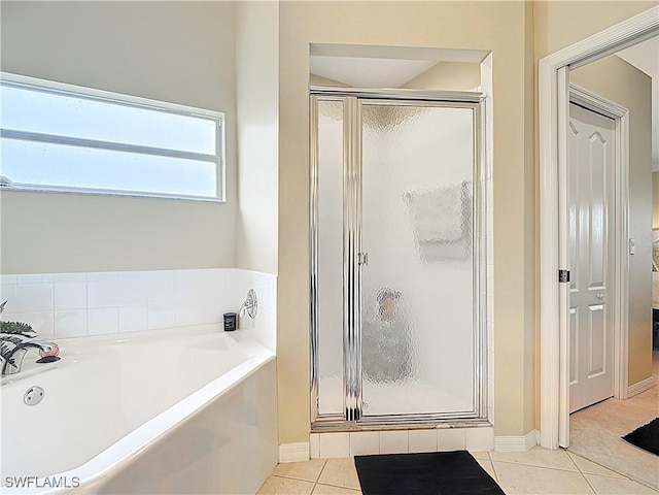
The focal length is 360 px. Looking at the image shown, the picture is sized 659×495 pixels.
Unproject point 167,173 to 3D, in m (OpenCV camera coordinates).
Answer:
(-1.05, -0.48, 2.34)

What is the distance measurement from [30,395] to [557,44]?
3210mm

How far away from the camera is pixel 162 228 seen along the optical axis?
2.28 meters

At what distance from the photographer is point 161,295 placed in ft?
7.52

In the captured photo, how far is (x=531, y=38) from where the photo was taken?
2129 mm

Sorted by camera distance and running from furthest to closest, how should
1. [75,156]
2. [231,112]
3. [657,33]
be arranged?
1. [231,112]
2. [75,156]
3. [657,33]

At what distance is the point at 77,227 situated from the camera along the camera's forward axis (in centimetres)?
204

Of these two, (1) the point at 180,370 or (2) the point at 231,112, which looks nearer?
(1) the point at 180,370

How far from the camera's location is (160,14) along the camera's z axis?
2.26 m

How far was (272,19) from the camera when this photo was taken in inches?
80.0

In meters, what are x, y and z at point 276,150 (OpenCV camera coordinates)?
(-0.29, -0.54, 1.99)

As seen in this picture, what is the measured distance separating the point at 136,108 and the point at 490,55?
84.9 inches

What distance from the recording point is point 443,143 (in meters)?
2.15

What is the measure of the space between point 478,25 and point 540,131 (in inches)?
27.8

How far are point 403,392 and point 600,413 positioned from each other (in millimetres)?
1590

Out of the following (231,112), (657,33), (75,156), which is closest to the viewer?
(657,33)

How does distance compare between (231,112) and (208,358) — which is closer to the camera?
(208,358)

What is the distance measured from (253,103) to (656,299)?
4.81m

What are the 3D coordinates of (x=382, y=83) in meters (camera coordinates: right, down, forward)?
(0.49, -1.50, 3.30)

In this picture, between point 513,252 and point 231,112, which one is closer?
point 513,252

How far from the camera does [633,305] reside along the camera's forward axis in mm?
2891

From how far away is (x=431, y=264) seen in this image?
7.10 ft

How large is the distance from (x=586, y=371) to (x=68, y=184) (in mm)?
3642
